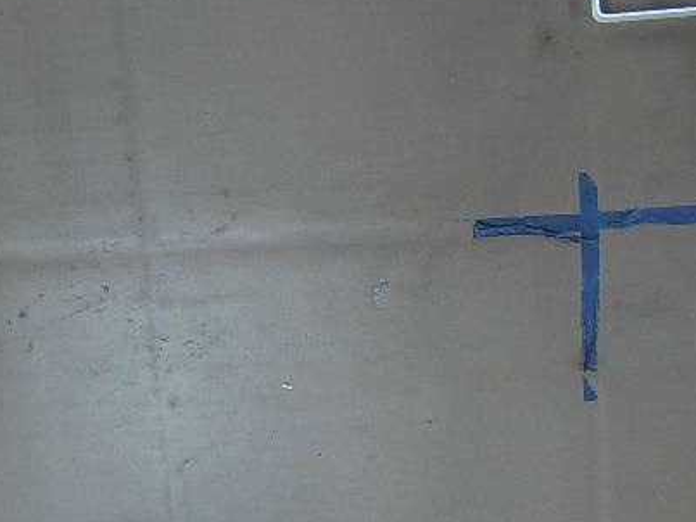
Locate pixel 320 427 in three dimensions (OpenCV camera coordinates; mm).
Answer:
(-16, 98, 468)

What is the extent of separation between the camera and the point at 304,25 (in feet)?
1.47

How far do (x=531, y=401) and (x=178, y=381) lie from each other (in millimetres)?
205

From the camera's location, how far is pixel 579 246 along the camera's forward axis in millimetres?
438

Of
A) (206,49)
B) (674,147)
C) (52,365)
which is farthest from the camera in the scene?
(52,365)

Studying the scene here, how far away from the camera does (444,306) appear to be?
451 millimetres

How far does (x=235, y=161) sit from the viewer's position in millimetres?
459

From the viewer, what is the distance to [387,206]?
0.45 meters

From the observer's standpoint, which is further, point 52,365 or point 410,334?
point 52,365

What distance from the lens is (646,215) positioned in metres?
0.43

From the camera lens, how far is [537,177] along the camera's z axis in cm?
43.7

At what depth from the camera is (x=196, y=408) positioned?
47.7 centimetres

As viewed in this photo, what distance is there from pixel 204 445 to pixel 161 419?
30mm

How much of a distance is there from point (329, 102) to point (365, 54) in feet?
0.11

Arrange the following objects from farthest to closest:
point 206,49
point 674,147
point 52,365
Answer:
1. point 52,365
2. point 206,49
3. point 674,147

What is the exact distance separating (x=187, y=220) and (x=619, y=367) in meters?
0.26

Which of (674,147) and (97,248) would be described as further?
(97,248)

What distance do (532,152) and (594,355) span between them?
4.66 inches

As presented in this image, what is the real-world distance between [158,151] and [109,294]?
88mm

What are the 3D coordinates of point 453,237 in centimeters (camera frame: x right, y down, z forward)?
(5.9, -1.3, 44.7)

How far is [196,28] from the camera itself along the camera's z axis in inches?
17.90

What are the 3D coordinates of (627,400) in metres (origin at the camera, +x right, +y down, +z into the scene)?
(0.158, 0.079, 0.442)
